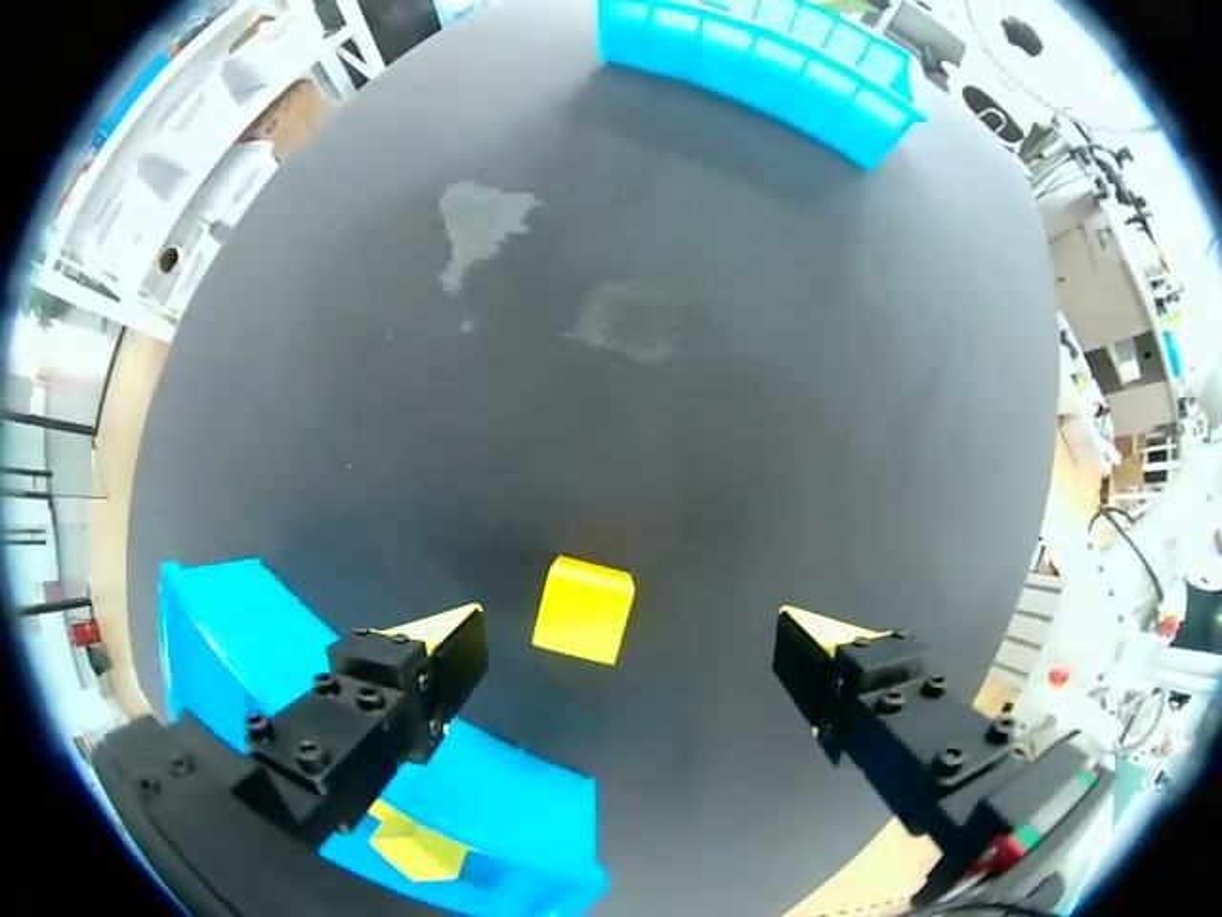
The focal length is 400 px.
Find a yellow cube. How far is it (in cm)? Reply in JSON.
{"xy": [587, 597], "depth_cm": 13.2}
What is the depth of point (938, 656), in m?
0.17
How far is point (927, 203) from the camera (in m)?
0.19
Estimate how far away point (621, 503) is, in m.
0.16
